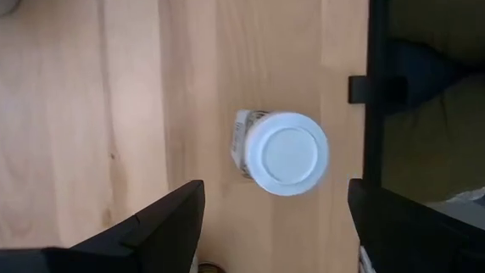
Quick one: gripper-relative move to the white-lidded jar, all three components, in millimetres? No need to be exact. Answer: 7 millimetres to the right, 7 millimetres up and 40 millimetres forward in the hand's frame.
